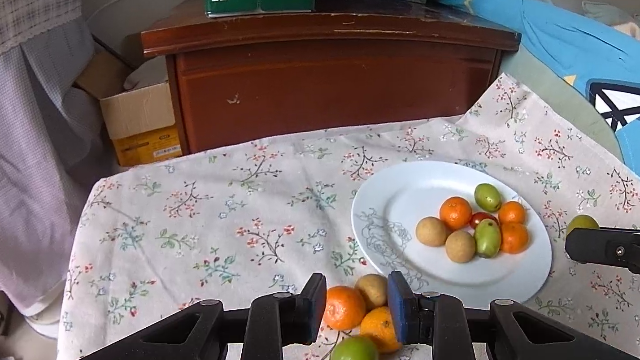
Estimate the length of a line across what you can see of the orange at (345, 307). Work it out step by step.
Actual size ≈ 3.2 cm
Edges: (342, 330), (348, 286)
Apparent size = √((348 − 342)² + (330 − 286)²) = 44 px
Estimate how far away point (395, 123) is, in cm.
46.2
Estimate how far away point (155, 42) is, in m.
0.269
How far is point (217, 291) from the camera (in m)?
0.250
